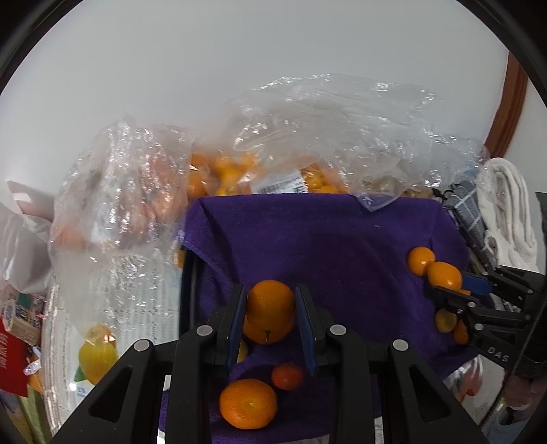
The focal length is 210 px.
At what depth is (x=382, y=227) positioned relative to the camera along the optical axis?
23.0cm

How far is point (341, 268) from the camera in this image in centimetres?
19.6

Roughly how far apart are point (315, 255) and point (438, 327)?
0.159 meters

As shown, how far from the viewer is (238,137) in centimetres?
20.2

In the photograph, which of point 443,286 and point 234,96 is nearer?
point 443,286

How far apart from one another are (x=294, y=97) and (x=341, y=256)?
188 mm

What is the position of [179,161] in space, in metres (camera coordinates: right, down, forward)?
(-0.091, -0.076, 0.188)

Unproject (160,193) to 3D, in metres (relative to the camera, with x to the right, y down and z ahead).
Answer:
(-0.105, -0.042, 0.180)

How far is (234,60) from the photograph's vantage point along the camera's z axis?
0.580ft

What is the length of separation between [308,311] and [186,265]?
0.108m

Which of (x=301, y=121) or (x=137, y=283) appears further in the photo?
(x=301, y=121)

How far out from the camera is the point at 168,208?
183mm

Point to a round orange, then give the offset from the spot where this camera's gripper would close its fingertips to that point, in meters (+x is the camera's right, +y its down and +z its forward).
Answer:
(270, 302), offset (0.000, 0.002, -0.017)

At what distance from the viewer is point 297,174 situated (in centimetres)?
22.1

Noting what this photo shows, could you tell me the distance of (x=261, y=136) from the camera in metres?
0.202

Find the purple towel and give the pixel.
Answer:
[325,239]

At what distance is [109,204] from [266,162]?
0.551 feet

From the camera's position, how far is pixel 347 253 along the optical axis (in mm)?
207

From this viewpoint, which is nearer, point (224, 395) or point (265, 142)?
point (224, 395)
